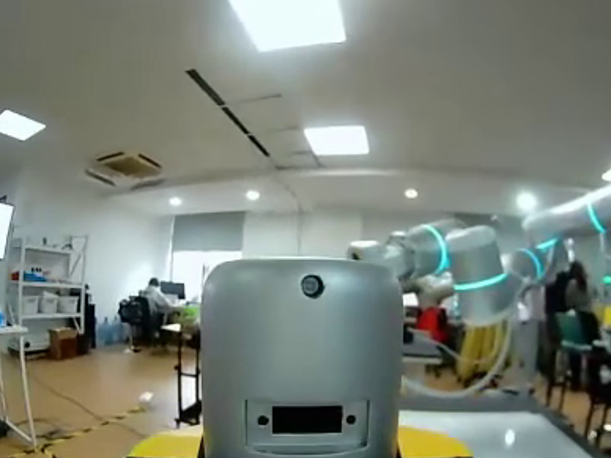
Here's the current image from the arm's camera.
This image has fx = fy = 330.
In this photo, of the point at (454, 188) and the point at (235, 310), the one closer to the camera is the point at (235, 310).
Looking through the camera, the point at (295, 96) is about 2.70 m away.
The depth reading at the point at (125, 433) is 1.69 m.
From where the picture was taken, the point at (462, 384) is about 3.29 m away.
